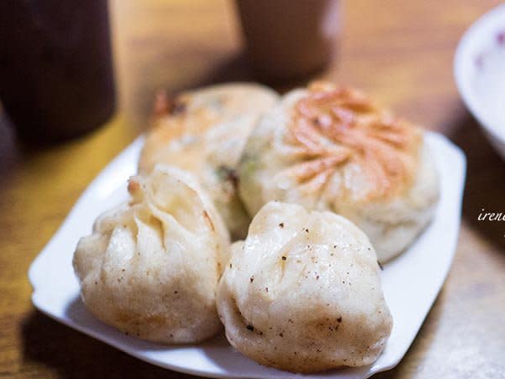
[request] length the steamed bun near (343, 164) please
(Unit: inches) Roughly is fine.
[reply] 3
